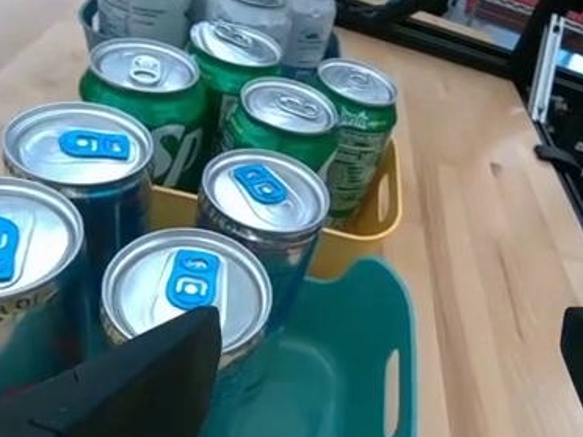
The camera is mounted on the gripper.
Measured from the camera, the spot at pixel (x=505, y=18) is 270.2 cm away.
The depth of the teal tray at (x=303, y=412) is 29.2 cm.
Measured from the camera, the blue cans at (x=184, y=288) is 17.1 cm away.
